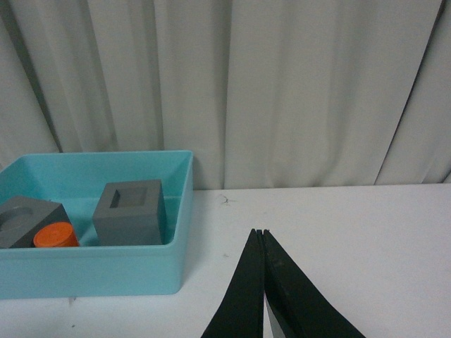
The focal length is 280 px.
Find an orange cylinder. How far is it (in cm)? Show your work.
Location: (57, 235)
Opposite edges: (35, 235), (74, 234)
Span in the image = sqrt((74 - 35)^2 + (235 - 234)^2) = 39 px
Real span: about 4.8 cm
Distance from the camera = focal length * real span / span in the image = 280 * 4.8 / 39 = 34.5 cm
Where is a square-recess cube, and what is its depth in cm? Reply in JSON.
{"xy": [129, 217], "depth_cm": 39.0}
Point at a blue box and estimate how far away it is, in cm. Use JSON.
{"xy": [47, 277], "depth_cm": 34.5}
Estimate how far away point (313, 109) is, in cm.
49.0
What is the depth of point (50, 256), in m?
0.319
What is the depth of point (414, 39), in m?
0.413
